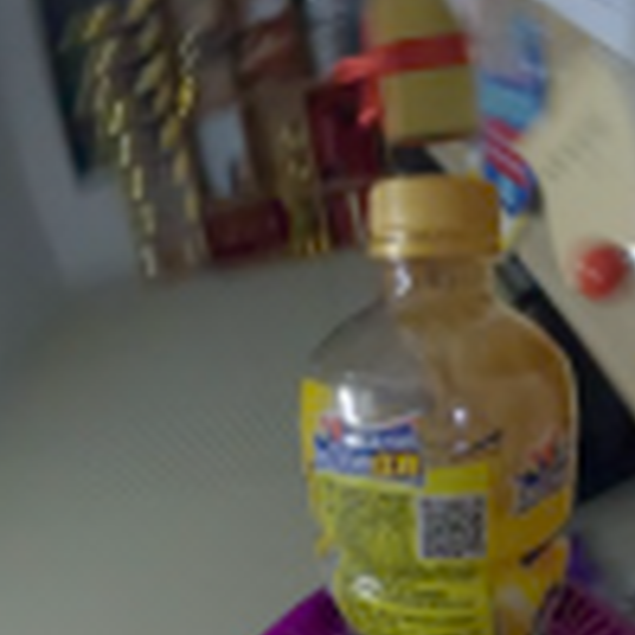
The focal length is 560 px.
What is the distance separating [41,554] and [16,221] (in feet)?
7.600

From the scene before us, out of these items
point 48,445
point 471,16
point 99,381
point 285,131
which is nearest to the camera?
point 471,16

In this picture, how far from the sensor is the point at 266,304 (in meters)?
3.011

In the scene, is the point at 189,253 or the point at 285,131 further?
the point at 189,253

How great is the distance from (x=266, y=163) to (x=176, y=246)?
790mm

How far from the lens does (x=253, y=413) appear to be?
7.467 feet

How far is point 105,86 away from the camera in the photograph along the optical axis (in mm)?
3019

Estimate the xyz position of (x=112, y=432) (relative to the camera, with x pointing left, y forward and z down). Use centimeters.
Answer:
(93.6, 235.6, 48.9)

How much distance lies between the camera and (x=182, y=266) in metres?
3.555

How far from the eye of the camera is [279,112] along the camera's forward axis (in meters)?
3.067

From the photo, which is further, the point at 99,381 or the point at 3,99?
the point at 3,99

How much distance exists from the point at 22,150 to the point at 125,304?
1357 mm

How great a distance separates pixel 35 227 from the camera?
3.519 meters

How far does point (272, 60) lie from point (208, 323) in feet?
4.872

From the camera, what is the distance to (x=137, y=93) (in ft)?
9.928

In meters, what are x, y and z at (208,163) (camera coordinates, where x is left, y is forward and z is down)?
(0.677, 3.234, -0.910)

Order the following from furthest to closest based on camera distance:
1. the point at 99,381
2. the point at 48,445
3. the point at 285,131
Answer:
the point at 285,131
the point at 99,381
the point at 48,445

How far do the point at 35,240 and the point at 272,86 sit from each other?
1.921 metres

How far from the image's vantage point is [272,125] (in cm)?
311.1

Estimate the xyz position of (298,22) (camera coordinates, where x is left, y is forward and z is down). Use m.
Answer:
(0.179, 2.810, -1.625)

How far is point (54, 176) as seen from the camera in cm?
343.6

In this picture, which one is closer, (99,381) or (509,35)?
(509,35)

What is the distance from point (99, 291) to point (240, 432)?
6.660 feet
